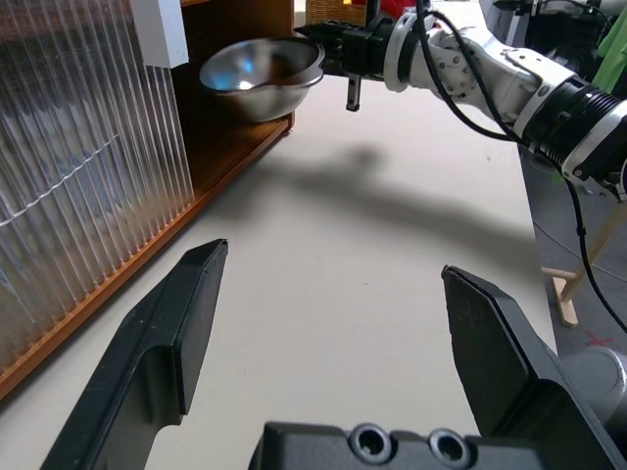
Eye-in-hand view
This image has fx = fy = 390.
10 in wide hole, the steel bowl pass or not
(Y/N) Y
